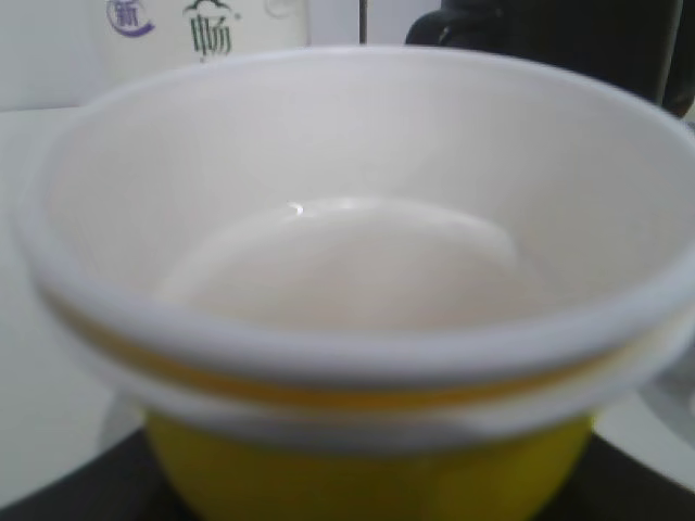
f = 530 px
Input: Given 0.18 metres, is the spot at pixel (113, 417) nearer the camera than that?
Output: yes
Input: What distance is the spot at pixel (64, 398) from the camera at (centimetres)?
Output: approximately 13.4 centimetres
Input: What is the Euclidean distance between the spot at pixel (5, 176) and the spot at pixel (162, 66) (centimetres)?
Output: approximately 15.6 centimetres
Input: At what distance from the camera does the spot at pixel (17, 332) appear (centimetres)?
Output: approximately 15.5 centimetres
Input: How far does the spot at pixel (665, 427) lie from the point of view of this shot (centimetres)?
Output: approximately 12.5 centimetres
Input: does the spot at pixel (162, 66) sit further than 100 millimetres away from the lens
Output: yes
